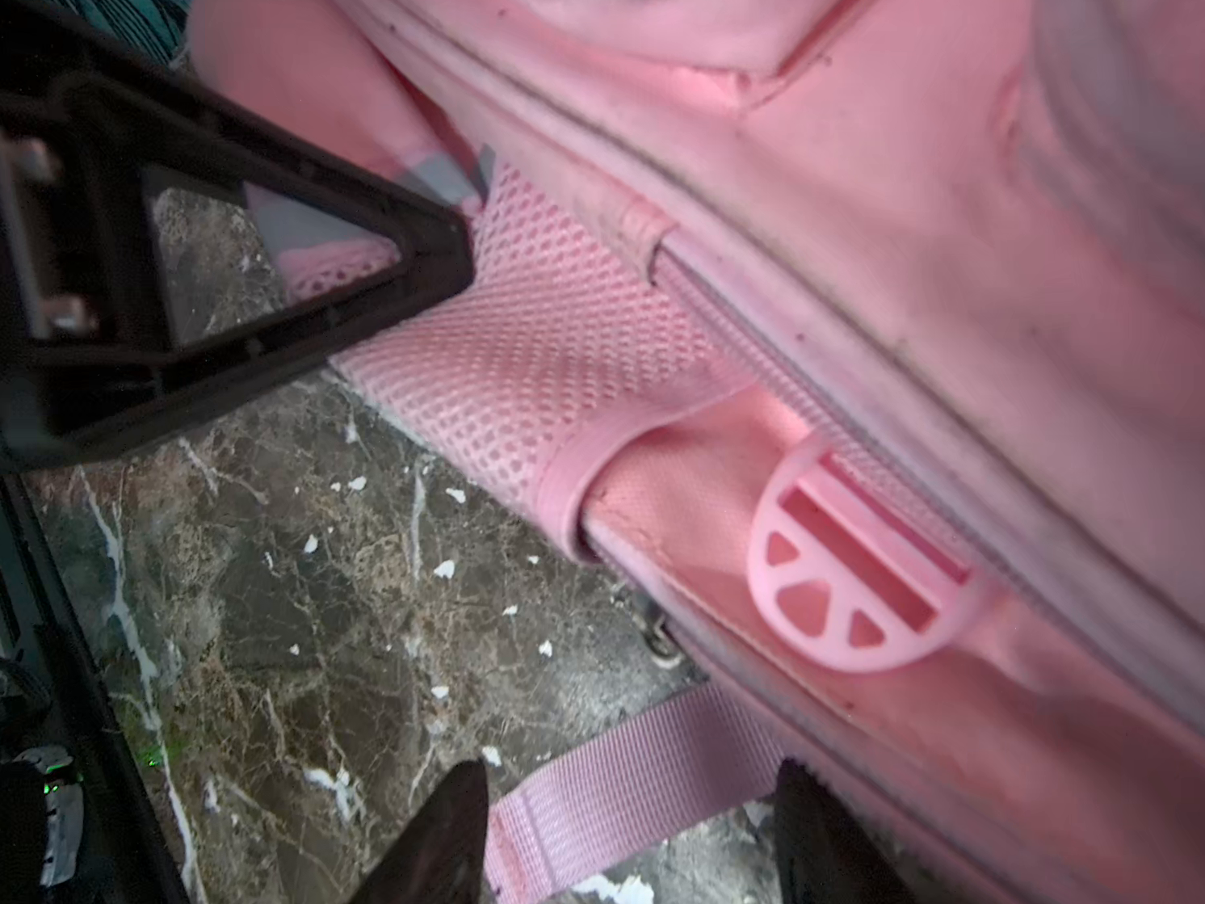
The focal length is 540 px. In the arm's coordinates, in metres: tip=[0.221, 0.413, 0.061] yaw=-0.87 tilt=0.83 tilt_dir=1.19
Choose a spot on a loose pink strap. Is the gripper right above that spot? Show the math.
Loose pink strap: at (612, 791)
Going straight down, the gripper lands at: (700, 742)
Gap right in the image ≈ -0.024 m
Gap up in the image ≈ -0.013 m
Image right, in the arm's axes = (cos(yaw), sin(yaw)) = (cos(-0.87), sin(-0.87)) = (0.645, -0.764)
Image up, in the arm's axes = (-sin(yaw), cos(yaw)) = (0.764, 0.645)
Move = gap right × image right + gap up × image up = -0.024 × (0.645, -0.764) + (-0.013) × (0.764, 0.645) = (-0.025, 0.010) m
New position = tip + move = (0.221, 0.413) + (-0.025, 0.010) = (0.196, 0.423) m
Distance to move = √((-0.025)² + 0.010²) = 0.027 m
Lined up (within 0.02 m)? 0.027 ≥ 0.02, so no
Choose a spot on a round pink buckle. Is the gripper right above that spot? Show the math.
Round pink buckle: at (854, 565)
Going straight down, the gripper lands at: (700, 742)
Gap right in the image ≈ 0.042 m
Gap up in the image ≈ 0.034 m
Image right, in the arm's axes = (cos(yaw), sin(yaw)) = (cos(-0.87), sin(-0.87)) = (0.645, -0.764)
Image up, in the arm's axes = (-sin(yaw), cos(yaw)) = (0.764, 0.645)
Move = gap right × image right + gap up × image up = 0.042 × (0.645, -0.764) + 0.034 × (0.764, 0.645) = (0.053, -0.010) m
New position = tip + move = (0.221, 0.413) + (0.053, -0.010) = (0.274, 0.403) m
Distance to move = √(0.053² + (-0.010)²) = 0.054 m
Lined up (within 0.02 m)? 0.054 ≥ 0.02, so no
